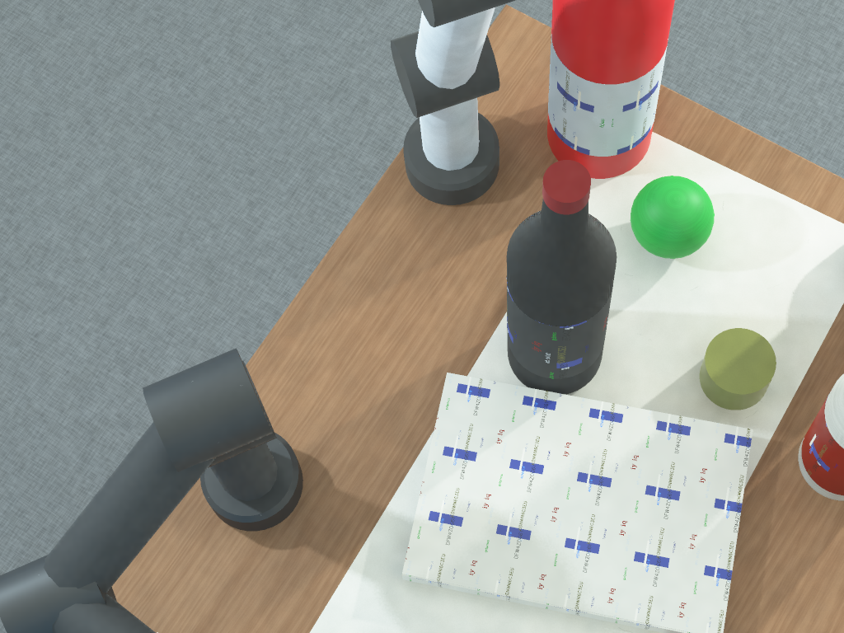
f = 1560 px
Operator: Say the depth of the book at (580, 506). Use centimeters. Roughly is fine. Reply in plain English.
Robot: Its depth is about 119 cm.
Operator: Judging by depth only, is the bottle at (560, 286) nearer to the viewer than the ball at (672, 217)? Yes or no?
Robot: Yes.
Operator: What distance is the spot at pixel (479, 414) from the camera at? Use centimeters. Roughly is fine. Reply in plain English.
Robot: Close to 122 cm.
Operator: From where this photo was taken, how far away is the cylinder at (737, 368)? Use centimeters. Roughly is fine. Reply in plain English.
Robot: 120 cm or so.
